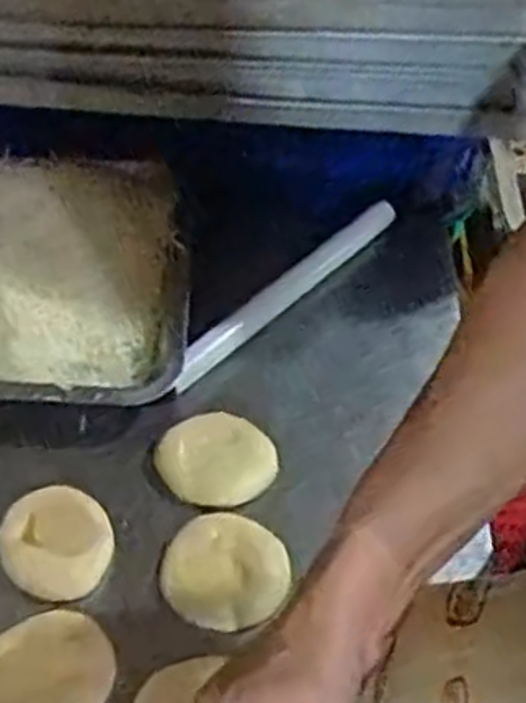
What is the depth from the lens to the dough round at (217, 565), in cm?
58.5
